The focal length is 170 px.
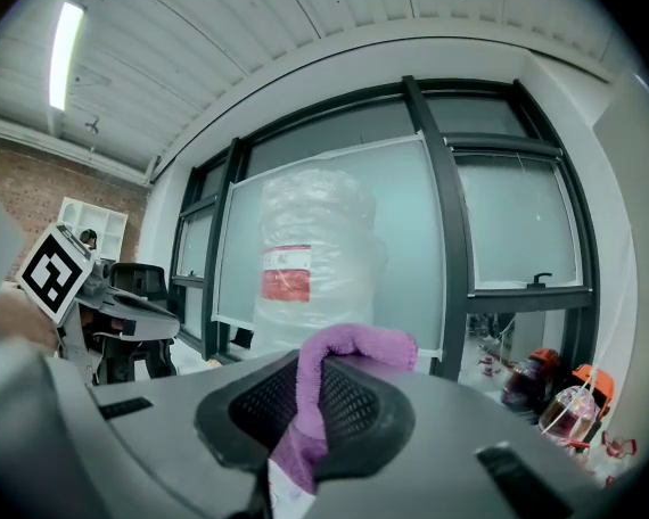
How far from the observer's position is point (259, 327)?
0.991 ft

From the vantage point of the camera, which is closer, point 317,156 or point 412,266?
point 412,266

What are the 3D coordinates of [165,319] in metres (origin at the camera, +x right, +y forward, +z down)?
(-0.190, 0.153, 0.072)

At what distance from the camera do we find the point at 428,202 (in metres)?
0.80

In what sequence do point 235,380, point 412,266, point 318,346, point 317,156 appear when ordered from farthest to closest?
point 317,156, point 412,266, point 318,346, point 235,380

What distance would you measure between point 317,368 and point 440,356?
2.801ft

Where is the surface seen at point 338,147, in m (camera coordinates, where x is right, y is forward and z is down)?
(0.112, 1.128, -0.816)

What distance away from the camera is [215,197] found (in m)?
1.41

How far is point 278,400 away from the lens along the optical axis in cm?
7.3

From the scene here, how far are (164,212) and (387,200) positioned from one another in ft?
7.68

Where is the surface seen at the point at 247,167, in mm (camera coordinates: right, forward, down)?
(-762, 1517, -931)

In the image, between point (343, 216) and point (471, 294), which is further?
point (471, 294)

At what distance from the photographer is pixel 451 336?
607 millimetres

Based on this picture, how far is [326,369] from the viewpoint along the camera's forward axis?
8.3cm

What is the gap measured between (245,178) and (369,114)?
4.082ft

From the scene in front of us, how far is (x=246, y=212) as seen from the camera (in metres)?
1.29

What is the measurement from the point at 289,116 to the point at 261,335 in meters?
1.75

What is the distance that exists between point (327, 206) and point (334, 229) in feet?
0.13

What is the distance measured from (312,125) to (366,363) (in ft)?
5.61

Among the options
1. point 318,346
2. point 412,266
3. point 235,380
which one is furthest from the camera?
point 412,266

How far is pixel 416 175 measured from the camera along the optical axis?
839 millimetres

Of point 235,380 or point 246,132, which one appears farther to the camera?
point 246,132

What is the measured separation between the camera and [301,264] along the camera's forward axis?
11.04 inches
